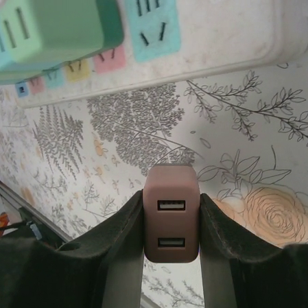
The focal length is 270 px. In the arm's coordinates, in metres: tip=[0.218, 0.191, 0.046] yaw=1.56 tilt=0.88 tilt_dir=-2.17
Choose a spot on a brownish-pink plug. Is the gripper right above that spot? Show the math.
Brownish-pink plug: at (170, 220)
Going straight down, the gripper lands at: (211, 177)
Error right in the image: about 0.020 m, after correcting for the viewing angle (in raw pixels, the point is left of the landing spot)
Error up in the image: about 0.005 m, after correcting for the viewing angle (in raw pixels, the point is below the landing spot)
Image right, in the arm's axes = (cos(yaw), sin(yaw)) = (cos(1.56), sin(1.56)) = (0.011, 1.000)
Image up, in the arm's axes = (-sin(yaw), cos(yaw)) = (-1.000, 0.011)
Move = error right * image right + error up * image up = 0.020 * (0.011, 1.000) + 0.005 * (-1.000, 0.011) = (-0.005, 0.020) m
Goal = tip + move = (0.218, 0.191) + (-0.005, 0.020) = (0.213, 0.211) m
Length of the move = sqrt((-0.005)^2 + 0.020^2) = 0.021 m
Lined up (within 0.02 m)? 0.021 >= 0.02, so no
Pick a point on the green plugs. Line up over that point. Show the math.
Green plugs: at (51, 27)
Going straight down, the gripper lands at: (211, 177)
Error right in the image: about -0.036 m
Error up in the image: about 0.085 m
Image right, in the arm's axes = (cos(yaw), sin(yaw)) = (cos(1.56), sin(1.56)) = (0.011, 1.000)
Image up, in the arm's axes = (-sin(yaw), cos(yaw)) = (-1.000, 0.011)
Move = error right * image right + error up * image up = -0.036 * (0.011, 1.000) + 0.085 * (-1.000, 0.011) = (-0.085, -0.035) m
Goal = tip + move = (0.218, 0.191) + (-0.085, -0.035) = (0.133, 0.156) m
Length of the move = sqrt((-0.085)^2 + (-0.035)^2) = 0.092 m
Lined up already (within 0.02 m)? 0.092 >= 0.02, so no
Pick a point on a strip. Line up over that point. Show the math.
Strip: at (229, 34)
Going straight down, the gripper lands at: (211, 177)
Error right in the image: about 0.027 m
Error up in the image: about 0.081 m
Image right, in the arm's axes = (cos(yaw), sin(yaw)) = (cos(1.56), sin(1.56)) = (0.011, 1.000)
Image up, in the arm's axes = (-sin(yaw), cos(yaw)) = (-1.000, 0.011)
Move = error right * image right + error up * image up = 0.027 * (0.011, 1.000) + 0.081 * (-1.000, 0.011) = (-0.081, 0.028) m
Goal = tip + move = (0.218, 0.191) + (-0.081, 0.028) = (0.137, 0.219) m
Length of the move = sqrt((-0.081)^2 + 0.028^2) = 0.086 m
Lined up already (within 0.02 m)? 0.086 >= 0.02, so no
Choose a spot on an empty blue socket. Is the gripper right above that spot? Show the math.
Empty blue socket: at (153, 24)
Going straight down, the gripper lands at: (211, 177)
Error right in the image: about -0.015 m
Error up in the image: about 0.087 m
Image right, in the arm's axes = (cos(yaw), sin(yaw)) = (cos(1.56), sin(1.56)) = (0.011, 1.000)
Image up, in the arm's axes = (-sin(yaw), cos(yaw)) = (-1.000, 0.011)
Move = error right * image right + error up * image up = -0.015 * (0.011, 1.000) + 0.087 * (-1.000, 0.011) = (-0.087, -0.014) m
Goal = tip + move = (0.218, 0.191) + (-0.087, -0.014) = (0.131, 0.177) m
Length of the move = sqrt((-0.087)^2 + (-0.014)^2) = 0.088 m
Lined up (within 0.02 m)? 0.088 >= 0.02, so no
